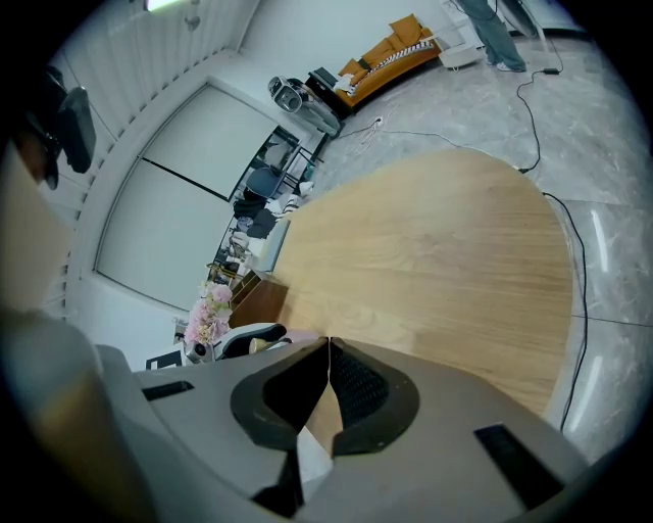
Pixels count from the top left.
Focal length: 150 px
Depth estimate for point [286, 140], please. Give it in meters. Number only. 2.414
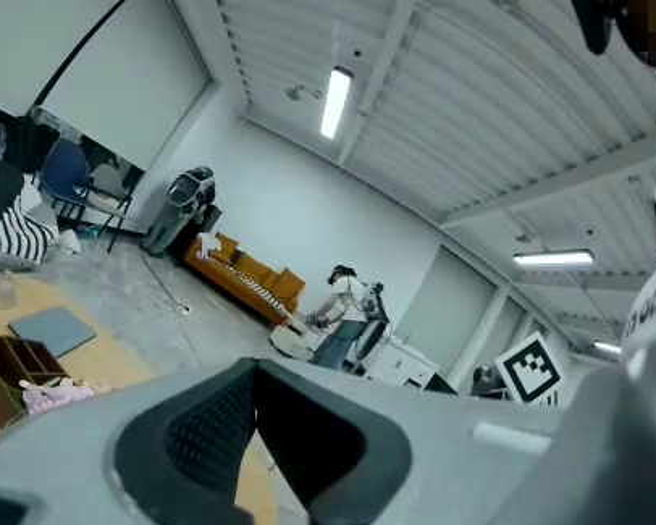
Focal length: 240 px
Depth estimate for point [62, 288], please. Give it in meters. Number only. 0.950
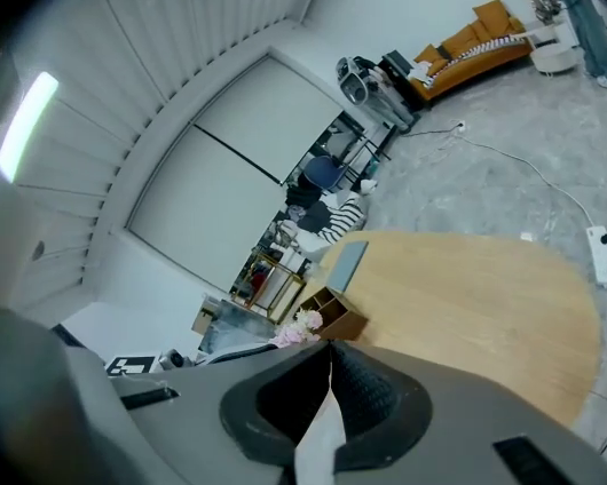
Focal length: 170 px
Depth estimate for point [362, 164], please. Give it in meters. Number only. 2.495
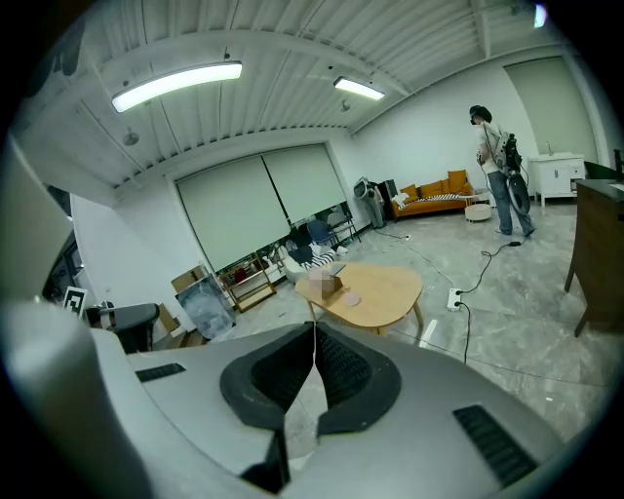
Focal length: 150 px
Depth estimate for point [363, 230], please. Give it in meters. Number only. 3.860
